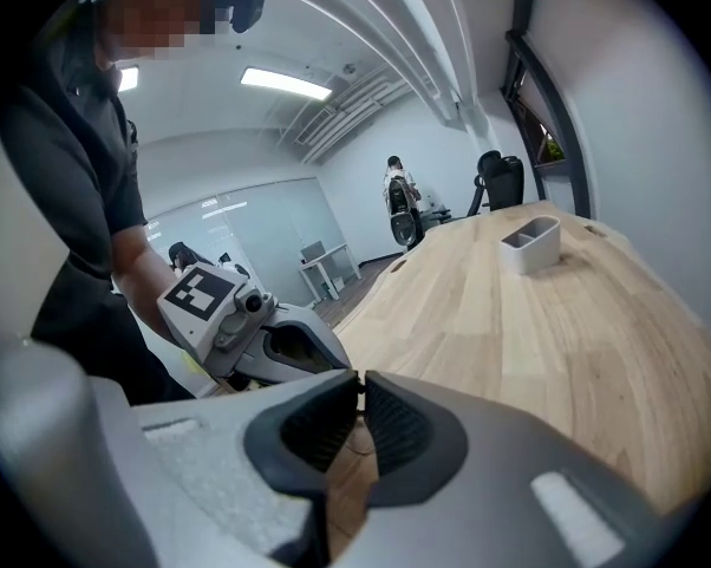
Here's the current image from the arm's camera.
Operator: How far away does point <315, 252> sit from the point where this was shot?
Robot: 3.00 m
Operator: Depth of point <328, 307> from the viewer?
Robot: 2.92 m
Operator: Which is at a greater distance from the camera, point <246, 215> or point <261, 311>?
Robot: point <246, 215>
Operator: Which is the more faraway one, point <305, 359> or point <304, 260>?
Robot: point <304, 260>
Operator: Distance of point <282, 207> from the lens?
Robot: 3.11 m
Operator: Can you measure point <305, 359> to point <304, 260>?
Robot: 3.09 m
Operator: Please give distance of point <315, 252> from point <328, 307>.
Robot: 0.97 m
